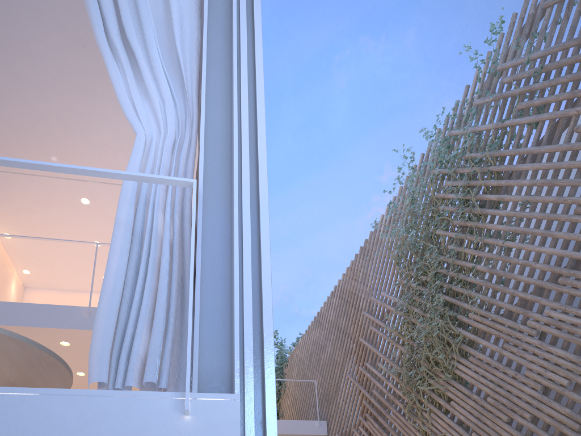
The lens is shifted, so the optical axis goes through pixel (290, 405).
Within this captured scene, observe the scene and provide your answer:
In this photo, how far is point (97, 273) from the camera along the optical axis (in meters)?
4.18

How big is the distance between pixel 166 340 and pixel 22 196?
3.16 meters

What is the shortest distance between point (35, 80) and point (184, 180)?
7.82 ft

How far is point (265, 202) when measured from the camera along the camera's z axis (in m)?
1.07

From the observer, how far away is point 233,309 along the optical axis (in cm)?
98

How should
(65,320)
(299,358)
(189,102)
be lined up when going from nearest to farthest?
1. (189,102)
2. (65,320)
3. (299,358)

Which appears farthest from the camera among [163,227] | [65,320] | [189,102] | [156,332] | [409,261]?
[409,261]

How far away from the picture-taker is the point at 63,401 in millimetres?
820

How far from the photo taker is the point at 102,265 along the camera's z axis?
4088 millimetres

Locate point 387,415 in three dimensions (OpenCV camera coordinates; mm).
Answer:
(788, 81, 3783)

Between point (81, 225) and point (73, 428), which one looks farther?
point (81, 225)

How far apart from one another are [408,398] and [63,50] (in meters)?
2.90

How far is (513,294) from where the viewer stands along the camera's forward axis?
255 centimetres

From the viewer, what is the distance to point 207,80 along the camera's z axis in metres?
1.28

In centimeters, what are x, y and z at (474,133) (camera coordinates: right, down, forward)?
(121, -179, 307)

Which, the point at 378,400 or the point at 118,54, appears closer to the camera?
the point at 118,54

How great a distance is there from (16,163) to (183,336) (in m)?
0.47

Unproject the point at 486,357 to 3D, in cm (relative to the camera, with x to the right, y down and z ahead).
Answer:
(114, -28, 272)

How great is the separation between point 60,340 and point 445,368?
2.49 metres

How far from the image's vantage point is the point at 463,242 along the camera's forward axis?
3.11 metres

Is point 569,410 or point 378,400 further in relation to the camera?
point 378,400

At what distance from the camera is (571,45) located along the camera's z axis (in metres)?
2.29

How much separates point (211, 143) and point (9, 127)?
2.46 metres
